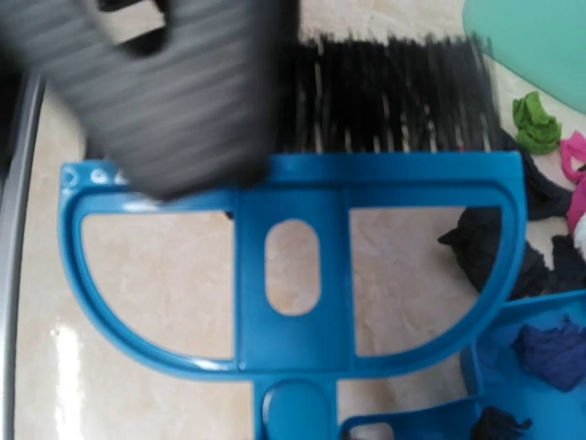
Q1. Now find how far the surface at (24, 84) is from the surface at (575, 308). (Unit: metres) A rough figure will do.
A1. About 0.41 metres.

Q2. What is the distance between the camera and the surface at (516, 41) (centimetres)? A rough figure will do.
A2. 37 centimetres or so.

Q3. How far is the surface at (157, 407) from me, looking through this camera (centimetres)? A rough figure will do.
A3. 21 centimetres from the camera.

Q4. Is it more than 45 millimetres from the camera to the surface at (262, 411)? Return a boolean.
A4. True

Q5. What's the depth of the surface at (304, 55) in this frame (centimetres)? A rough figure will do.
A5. 11 centimetres or so.

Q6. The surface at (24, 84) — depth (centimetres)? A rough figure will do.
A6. It's about 32 centimetres away.

